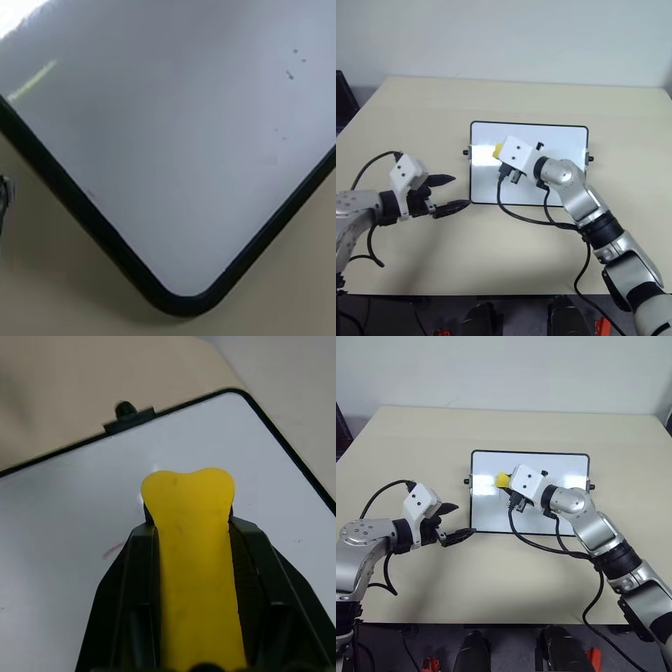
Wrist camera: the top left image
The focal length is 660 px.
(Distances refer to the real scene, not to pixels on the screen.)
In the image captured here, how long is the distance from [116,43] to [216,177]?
40 millimetres

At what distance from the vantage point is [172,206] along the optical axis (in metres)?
0.154

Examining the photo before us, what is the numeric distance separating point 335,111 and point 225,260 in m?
0.052

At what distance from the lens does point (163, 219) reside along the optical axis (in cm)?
15.3

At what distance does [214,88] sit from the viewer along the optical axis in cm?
16.0

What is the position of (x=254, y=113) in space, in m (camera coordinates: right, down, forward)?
(0.022, -0.014, 0.165)

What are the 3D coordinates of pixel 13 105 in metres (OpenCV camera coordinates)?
(-0.033, -0.013, 0.139)

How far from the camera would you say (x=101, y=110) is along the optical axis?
0.147 metres

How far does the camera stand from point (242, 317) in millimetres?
159

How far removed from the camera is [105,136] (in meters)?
0.147

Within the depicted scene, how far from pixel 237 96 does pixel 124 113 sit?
0.031 m

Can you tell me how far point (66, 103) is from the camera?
0.472ft

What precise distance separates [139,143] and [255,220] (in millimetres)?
36

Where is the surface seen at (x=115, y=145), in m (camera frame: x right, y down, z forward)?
(-0.012, -0.005, 0.148)

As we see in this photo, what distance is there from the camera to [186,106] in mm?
157

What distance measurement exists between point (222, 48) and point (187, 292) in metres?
0.060

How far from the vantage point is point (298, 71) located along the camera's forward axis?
0.560 feet

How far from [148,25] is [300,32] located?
0.044m
